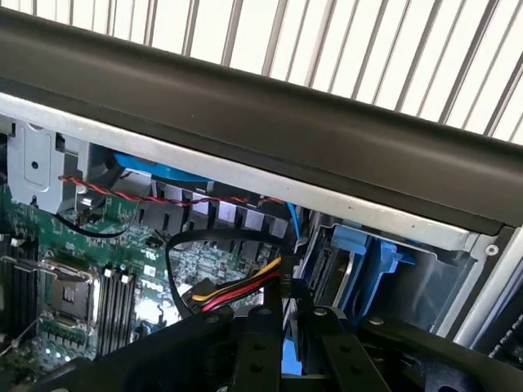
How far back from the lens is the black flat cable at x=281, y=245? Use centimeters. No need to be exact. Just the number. 23
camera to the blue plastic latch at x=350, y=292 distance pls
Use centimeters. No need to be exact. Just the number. 21
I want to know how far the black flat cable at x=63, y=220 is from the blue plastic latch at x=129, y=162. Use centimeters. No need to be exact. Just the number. 21
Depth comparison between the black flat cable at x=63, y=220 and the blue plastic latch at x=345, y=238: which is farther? black flat cable
